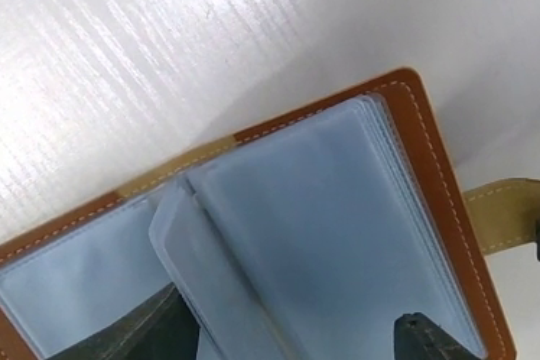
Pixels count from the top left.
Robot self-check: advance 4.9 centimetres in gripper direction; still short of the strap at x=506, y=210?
No
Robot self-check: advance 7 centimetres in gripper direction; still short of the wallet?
No
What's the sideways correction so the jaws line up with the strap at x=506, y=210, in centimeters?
Estimate: 5.9 centimetres right.
